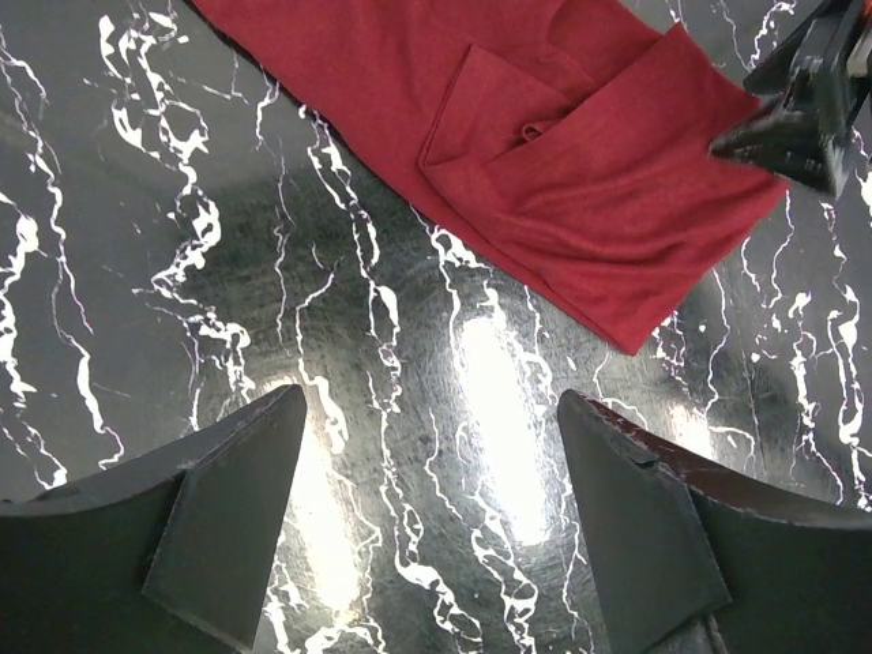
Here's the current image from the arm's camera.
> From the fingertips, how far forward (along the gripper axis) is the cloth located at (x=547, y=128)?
237 mm
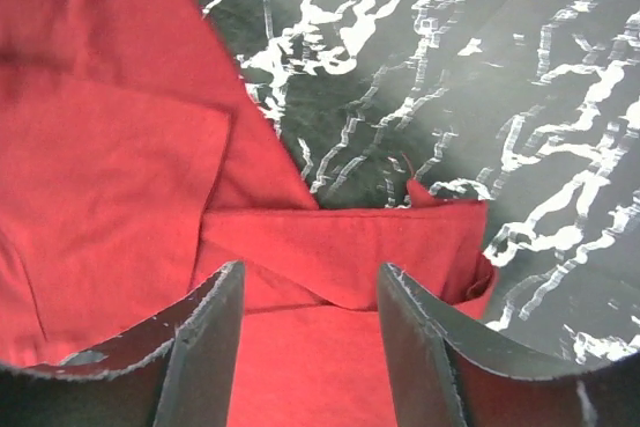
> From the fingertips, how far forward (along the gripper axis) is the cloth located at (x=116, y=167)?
169 mm
